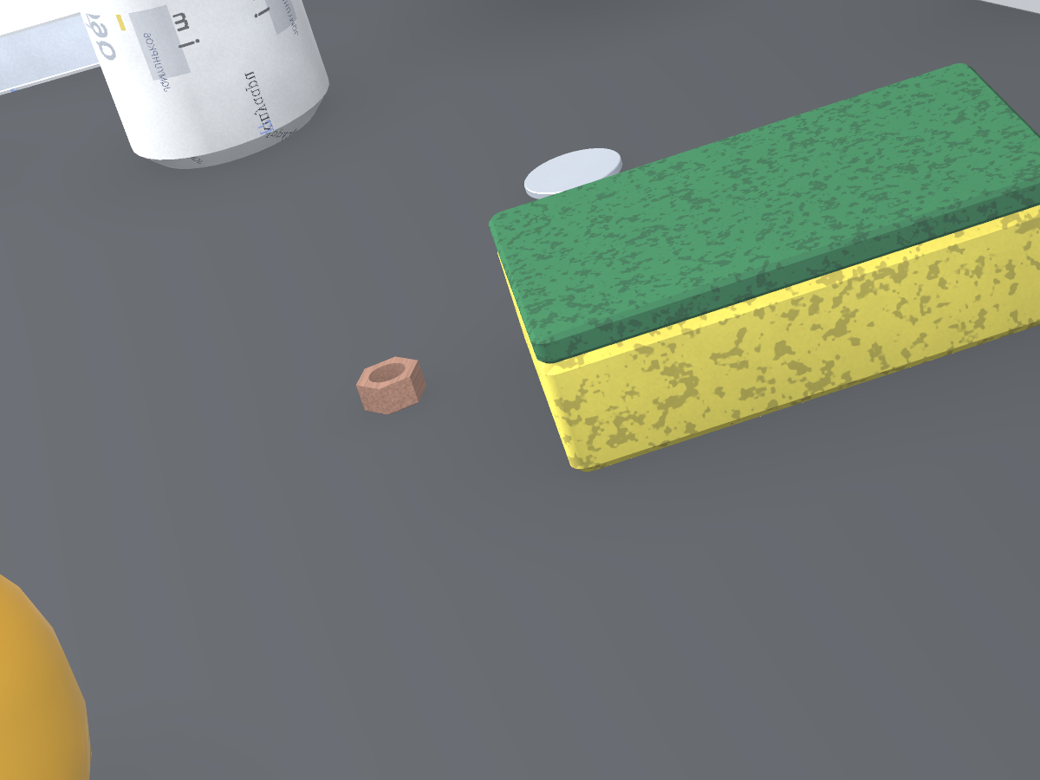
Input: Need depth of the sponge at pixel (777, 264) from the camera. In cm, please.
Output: 51.2
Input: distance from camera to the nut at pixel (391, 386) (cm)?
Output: 57.3
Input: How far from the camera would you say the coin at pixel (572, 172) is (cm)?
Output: 66.6
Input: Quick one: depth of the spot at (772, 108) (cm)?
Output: 67.0
